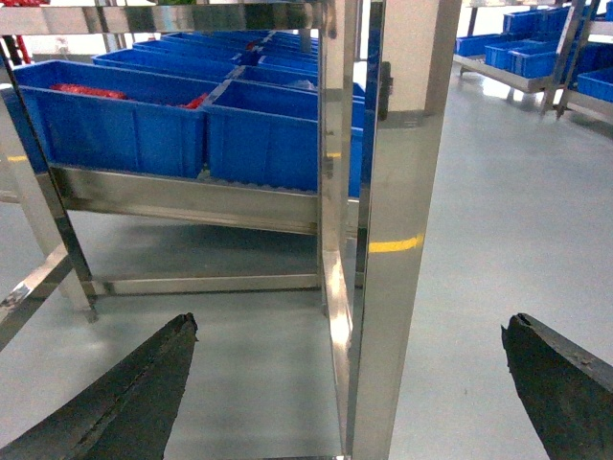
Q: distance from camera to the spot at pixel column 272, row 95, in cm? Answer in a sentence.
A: The camera is separated from the spot at pixel column 272, row 95 by 112.8 centimetres.
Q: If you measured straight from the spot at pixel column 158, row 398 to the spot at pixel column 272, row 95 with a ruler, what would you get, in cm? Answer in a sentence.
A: Going straight from the spot at pixel column 158, row 398 to the spot at pixel column 272, row 95 covers 114.3 centimetres.
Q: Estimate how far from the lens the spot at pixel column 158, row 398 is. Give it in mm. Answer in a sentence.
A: The spot at pixel column 158, row 398 has a depth from the camera of 84 millimetres.
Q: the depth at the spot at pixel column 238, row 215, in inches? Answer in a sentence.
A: The camera is separated from the spot at pixel column 238, row 215 by 36.4 inches.
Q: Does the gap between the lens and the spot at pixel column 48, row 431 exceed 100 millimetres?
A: nope
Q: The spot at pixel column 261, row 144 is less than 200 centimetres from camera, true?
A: yep
